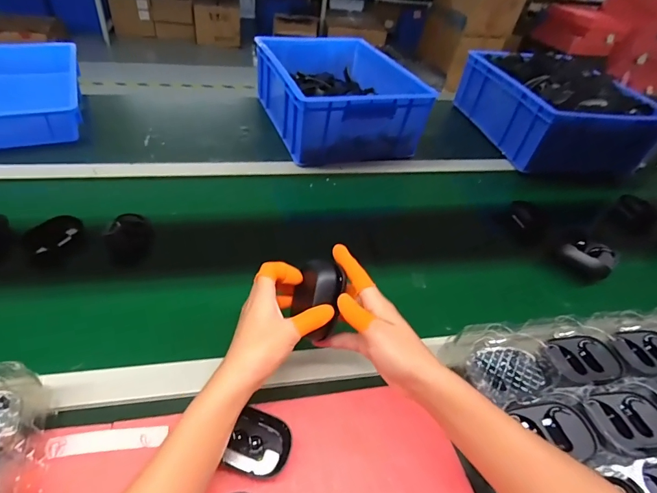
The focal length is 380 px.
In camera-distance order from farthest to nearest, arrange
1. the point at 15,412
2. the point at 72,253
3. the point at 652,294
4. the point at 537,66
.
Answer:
the point at 537,66 > the point at 652,294 > the point at 72,253 > the point at 15,412

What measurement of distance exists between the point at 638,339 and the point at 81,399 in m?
0.682

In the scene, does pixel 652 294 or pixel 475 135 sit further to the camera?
pixel 475 135

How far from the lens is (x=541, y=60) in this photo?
0.999m

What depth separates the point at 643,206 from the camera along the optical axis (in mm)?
825

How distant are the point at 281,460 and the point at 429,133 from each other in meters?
1.008

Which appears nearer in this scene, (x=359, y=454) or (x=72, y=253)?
(x=359, y=454)

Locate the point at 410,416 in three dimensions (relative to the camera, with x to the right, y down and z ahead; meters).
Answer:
(0.088, 0.186, 0.423)

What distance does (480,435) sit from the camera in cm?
33.3

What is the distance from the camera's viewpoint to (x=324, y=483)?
0.370 meters

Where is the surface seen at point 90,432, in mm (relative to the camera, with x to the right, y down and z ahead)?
(-243, 190, 361)

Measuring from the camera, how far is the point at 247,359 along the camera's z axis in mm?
340

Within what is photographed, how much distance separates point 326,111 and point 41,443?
0.648 metres

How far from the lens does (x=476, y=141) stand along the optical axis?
104.2 cm

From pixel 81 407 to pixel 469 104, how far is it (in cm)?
108.9

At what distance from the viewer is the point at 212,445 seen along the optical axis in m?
0.313

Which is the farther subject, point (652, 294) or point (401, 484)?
point (652, 294)

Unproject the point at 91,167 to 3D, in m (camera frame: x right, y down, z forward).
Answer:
(-0.448, -0.150, 0.668)

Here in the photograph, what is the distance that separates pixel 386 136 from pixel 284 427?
620 mm

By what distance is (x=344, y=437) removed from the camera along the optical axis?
1.319ft

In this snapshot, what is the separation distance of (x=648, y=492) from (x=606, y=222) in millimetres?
734

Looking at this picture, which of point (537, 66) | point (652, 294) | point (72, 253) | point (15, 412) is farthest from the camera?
point (537, 66)

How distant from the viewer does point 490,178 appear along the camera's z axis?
0.915 meters
